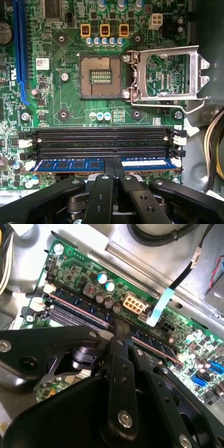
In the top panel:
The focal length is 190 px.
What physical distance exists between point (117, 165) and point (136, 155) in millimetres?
43

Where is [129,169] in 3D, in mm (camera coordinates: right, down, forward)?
(16, 53, 171)

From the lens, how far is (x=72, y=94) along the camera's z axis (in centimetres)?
18.4

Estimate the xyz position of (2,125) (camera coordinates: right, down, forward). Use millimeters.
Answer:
(-113, 14, 181)

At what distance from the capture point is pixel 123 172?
5.27 inches

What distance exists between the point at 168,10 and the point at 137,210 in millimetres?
183

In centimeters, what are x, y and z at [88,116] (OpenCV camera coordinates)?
(-2.5, 0.5, 18.8)

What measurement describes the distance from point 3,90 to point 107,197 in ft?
0.500

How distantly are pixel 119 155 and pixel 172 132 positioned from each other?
5.7cm

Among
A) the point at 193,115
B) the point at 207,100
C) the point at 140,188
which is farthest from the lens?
the point at 193,115

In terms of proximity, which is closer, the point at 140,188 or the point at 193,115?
the point at 140,188

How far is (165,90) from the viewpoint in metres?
0.192

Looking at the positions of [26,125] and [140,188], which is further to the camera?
[26,125]

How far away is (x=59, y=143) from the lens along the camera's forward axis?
0.183 metres

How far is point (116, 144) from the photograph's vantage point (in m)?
0.188

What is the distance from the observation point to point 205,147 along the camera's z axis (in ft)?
0.679

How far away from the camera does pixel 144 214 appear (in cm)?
7.7

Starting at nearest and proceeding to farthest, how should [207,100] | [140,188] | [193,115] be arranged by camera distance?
1. [140,188]
2. [207,100]
3. [193,115]

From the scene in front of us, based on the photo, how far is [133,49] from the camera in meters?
0.185

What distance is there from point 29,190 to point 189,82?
0.200 meters

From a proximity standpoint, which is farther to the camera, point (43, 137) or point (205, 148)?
point (205, 148)

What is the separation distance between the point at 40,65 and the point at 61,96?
0.122 ft

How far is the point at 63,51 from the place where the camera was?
0.590ft
